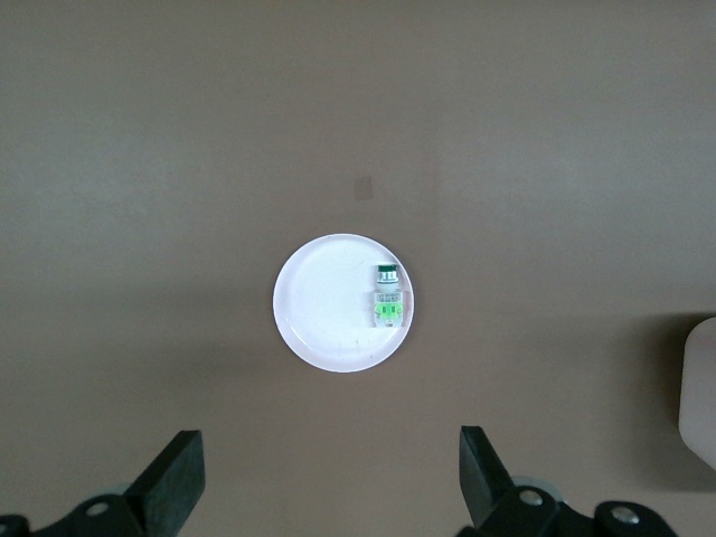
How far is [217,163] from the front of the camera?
0.571 m

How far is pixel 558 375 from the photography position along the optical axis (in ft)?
1.942

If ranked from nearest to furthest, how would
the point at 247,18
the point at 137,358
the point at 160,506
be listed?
the point at 160,506 < the point at 247,18 < the point at 137,358

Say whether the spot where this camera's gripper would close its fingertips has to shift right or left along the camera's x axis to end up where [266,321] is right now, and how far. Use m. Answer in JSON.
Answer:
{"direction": "left", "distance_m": 0.119}

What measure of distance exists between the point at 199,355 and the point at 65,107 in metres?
0.373

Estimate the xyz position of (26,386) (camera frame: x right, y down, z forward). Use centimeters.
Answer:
(-47.2, 15.9, 60.6)

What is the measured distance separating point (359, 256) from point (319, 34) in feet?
0.954

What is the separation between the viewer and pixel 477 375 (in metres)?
0.594

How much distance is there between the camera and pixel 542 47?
55.0 cm

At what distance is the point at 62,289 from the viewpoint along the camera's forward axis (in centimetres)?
59.1

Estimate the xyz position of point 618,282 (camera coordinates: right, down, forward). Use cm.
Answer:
(34.5, 1.2, 57.8)

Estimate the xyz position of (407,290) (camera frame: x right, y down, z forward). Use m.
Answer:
(0.060, 0.022, 0.568)

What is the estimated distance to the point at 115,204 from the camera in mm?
579

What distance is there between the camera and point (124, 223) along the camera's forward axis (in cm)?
58.1

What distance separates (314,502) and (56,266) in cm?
48.7

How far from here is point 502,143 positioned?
563 mm

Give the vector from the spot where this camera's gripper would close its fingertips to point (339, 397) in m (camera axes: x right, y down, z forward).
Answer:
(-0.020, 0.110, 0.436)

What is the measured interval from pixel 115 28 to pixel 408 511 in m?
0.765

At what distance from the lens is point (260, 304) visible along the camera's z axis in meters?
0.589

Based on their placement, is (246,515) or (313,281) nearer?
(313,281)

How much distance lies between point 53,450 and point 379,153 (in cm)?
62.1

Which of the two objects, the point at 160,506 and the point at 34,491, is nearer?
the point at 160,506

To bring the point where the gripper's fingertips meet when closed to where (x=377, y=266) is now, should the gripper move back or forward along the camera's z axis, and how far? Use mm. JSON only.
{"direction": "forward", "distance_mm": 412}

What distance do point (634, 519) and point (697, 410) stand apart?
59.5cm

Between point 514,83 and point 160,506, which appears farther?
point 514,83

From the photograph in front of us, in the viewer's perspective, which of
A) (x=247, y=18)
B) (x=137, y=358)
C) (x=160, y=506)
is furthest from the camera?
(x=137, y=358)

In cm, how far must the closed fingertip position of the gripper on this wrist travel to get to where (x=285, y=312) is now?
42.9
